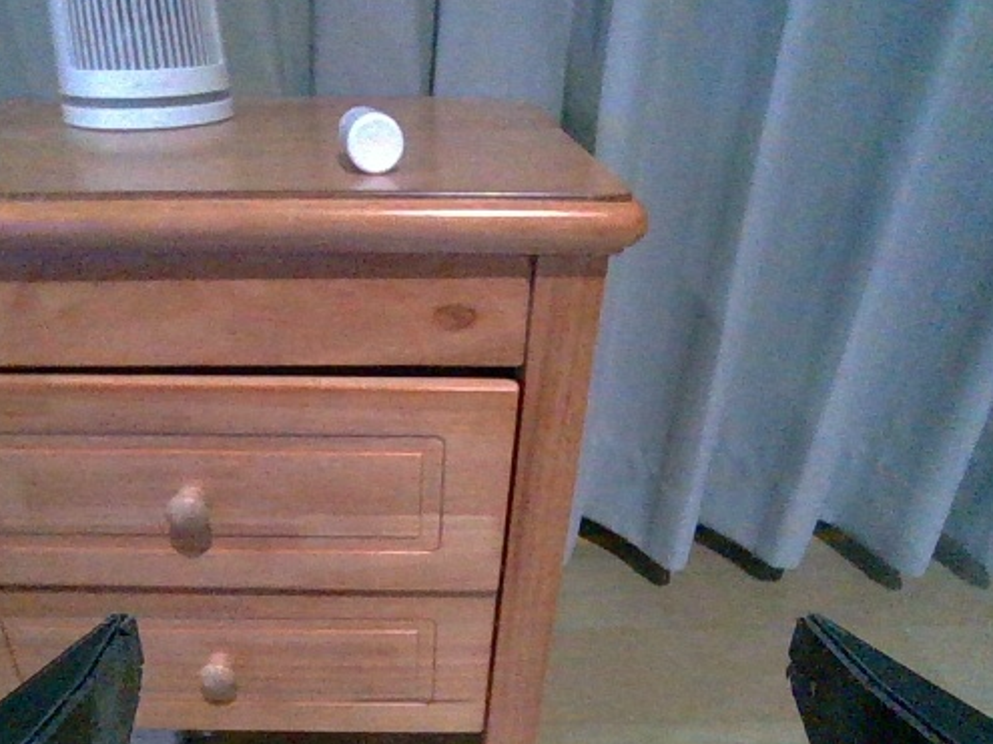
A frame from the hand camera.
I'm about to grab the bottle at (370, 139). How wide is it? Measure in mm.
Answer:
34 millimeters wide.
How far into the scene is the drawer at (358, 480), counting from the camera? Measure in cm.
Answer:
That's 46.6 centimeters.
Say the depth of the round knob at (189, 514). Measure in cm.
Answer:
It's about 47.2 centimeters away.
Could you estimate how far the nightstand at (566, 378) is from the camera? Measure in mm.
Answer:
Around 441 millimeters.
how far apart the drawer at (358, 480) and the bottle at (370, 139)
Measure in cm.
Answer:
18.6 centimeters or so.
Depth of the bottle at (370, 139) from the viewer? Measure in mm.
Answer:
Depth: 416 millimeters.
